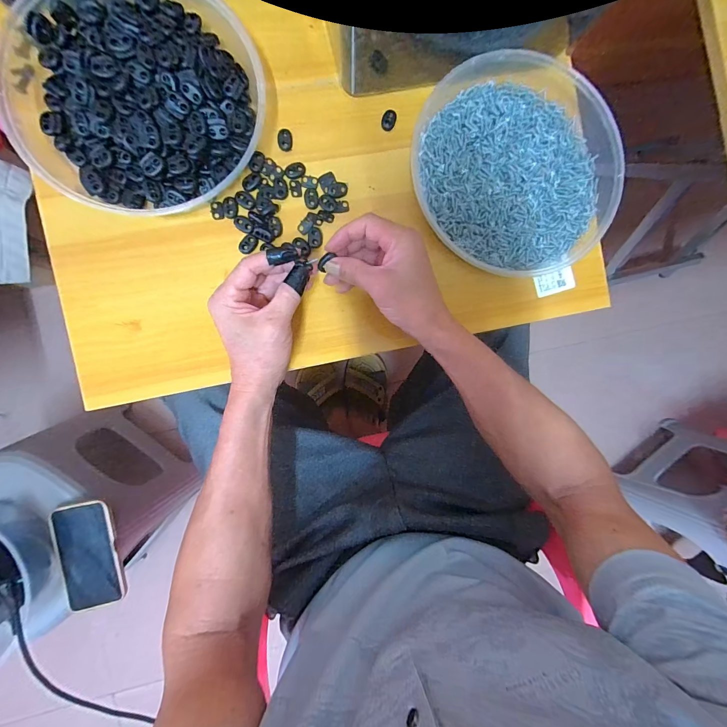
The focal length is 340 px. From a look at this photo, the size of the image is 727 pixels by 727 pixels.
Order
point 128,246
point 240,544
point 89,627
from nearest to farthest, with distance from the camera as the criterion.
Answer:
1. point 240,544
2. point 128,246
3. point 89,627

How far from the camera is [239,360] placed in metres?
0.302

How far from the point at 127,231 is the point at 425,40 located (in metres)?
0.345

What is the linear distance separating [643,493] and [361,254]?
980mm

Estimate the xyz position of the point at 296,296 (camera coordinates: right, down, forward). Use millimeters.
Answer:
(-60, -60, 302)

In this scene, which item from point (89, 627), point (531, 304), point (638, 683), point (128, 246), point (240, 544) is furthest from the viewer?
point (89, 627)

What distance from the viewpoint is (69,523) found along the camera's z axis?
527 mm

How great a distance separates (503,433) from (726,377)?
1.118 meters

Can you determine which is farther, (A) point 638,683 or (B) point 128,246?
(B) point 128,246

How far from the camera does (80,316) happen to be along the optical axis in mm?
347

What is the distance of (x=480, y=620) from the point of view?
0.884 feet

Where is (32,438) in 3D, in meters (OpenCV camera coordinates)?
(-0.582, 0.132, 0.593)

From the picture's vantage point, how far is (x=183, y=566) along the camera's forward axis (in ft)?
0.978

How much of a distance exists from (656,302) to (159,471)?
136.3cm

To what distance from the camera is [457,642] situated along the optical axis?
0.842ft

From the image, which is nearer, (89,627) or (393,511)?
(393,511)

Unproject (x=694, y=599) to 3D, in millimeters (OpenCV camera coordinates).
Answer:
(221, 158, 225)

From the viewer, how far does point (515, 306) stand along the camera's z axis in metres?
0.400

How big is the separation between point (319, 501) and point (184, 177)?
403 mm

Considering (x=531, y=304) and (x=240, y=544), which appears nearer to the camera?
(x=240, y=544)

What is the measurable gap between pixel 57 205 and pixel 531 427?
0.518m

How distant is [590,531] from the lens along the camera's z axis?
290mm

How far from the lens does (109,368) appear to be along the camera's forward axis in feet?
1.150
